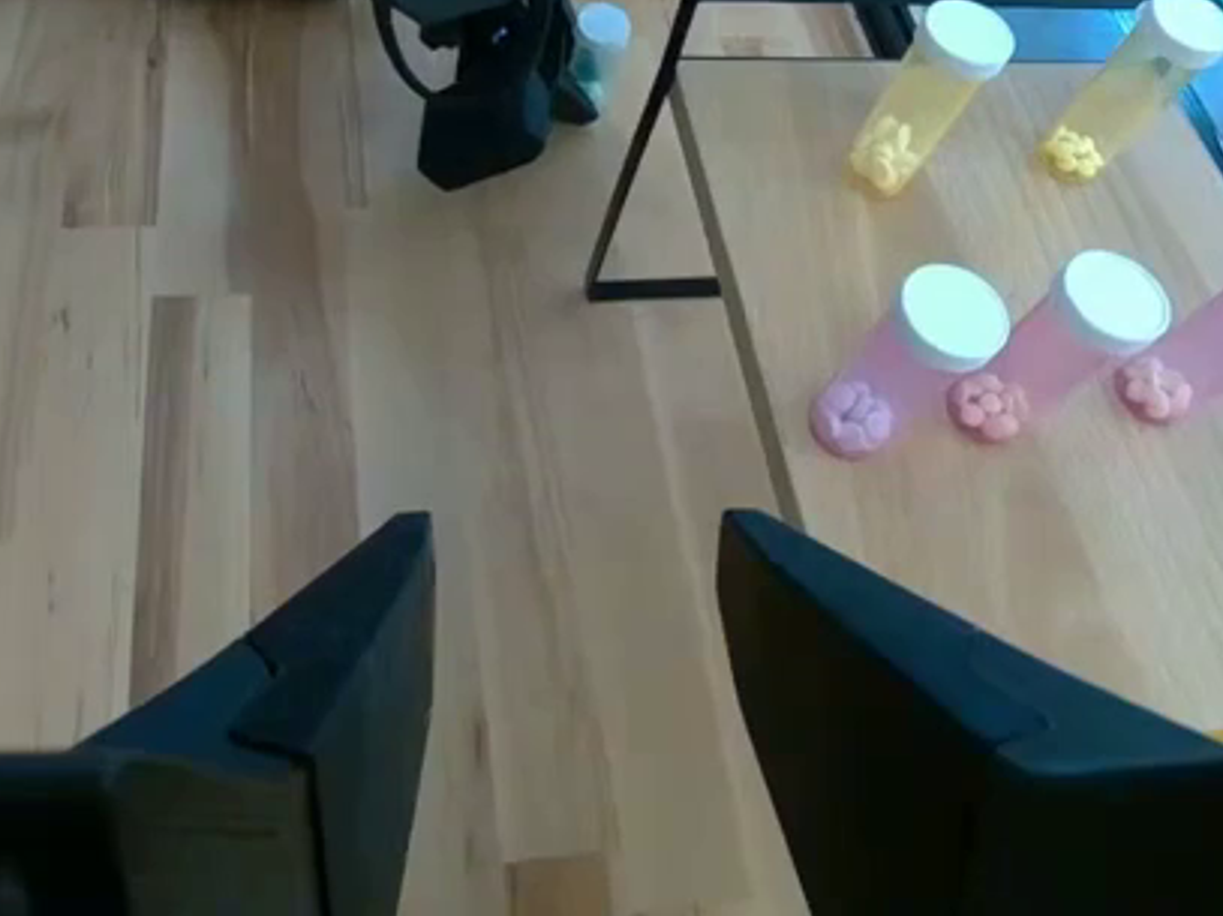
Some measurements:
gripper aperture needed for the yellow bottle near (1179, 40)? (Unit: millimetres)
24
The ribbed matt white plastic cap near (1113, 301) — how wide is it in reality? (Unit: millimetres)
26
Which one is deeper in the image, the yellow bottle near (1179, 40) or the ribbed matt white plastic cap near (1113, 301)?
yellow bottle
